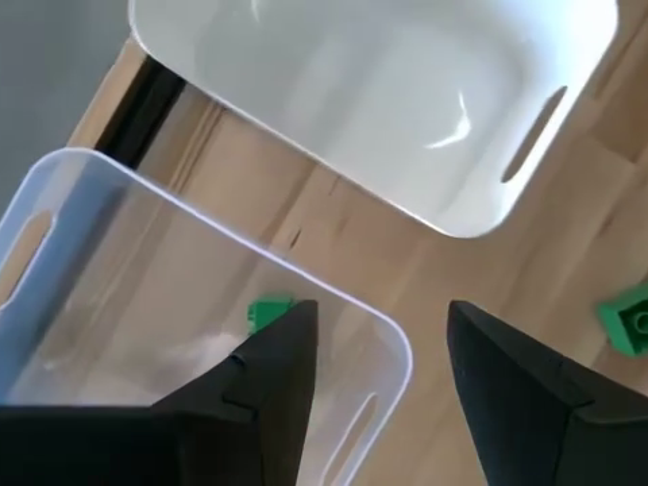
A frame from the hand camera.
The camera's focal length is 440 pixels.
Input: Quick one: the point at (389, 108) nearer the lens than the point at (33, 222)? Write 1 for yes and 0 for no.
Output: 0
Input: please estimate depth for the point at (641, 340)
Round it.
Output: 26 centimetres
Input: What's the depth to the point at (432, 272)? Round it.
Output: 28 centimetres
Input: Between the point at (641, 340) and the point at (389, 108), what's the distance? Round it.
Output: 22 centimetres
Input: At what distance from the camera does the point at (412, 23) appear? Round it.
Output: 27 centimetres
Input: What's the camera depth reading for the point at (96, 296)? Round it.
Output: 28 centimetres
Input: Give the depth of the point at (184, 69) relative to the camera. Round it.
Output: 24 centimetres
